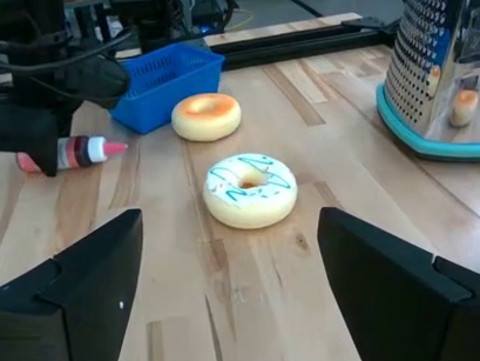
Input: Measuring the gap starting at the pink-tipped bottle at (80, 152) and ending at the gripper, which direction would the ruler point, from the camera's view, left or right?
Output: right
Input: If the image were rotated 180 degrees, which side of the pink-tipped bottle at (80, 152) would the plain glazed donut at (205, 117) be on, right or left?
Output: left
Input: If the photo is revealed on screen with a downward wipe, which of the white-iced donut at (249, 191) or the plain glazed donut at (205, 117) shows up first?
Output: the plain glazed donut
